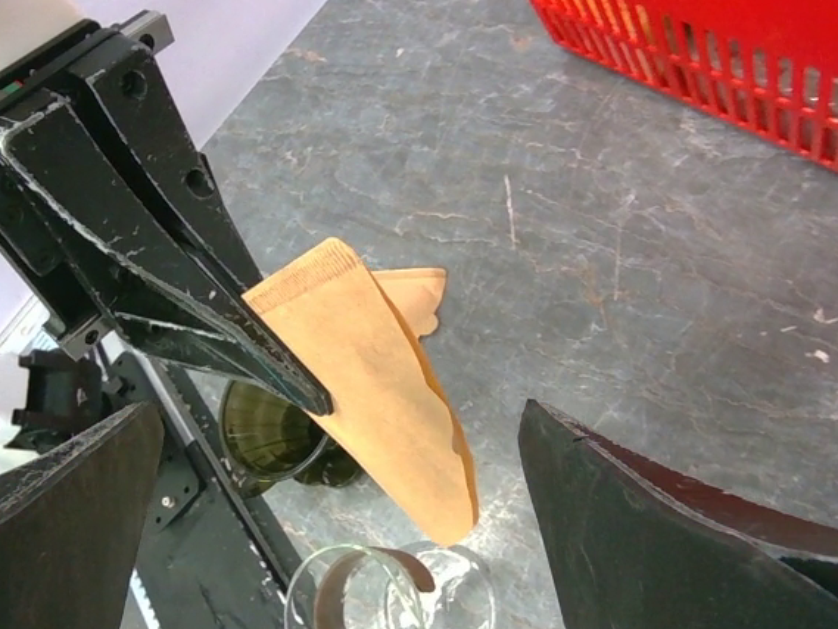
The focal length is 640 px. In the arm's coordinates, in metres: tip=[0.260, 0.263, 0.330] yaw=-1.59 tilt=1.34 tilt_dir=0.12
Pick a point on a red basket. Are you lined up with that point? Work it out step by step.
Red basket: at (828, 68)
Going straight down, the gripper lands at: (444, 473)
Error right in the image ≈ 0.170 m
Error up in the image ≈ 0.205 m
Image right, in the arm's axes = (cos(yaw), sin(yaw)) = (cos(-1.59), sin(-1.59)) = (-0.019, -1.000)
Image up, in the arm's axes = (-sin(yaw), cos(yaw)) = (1.000, -0.019)
Move = error right * image right + error up * image up = 0.170 * (-0.019, -1.000) + 0.205 * (1.000, -0.019) = (0.202, -0.174) m
New position = tip + move = (0.260, 0.263) + (0.202, -0.174) = (0.462, 0.089) m
Length of the move = sqrt(0.202^2 + (-0.174)^2) = 0.267 m
Lined up (within 0.02 m)? 0.267 >= 0.02, so no
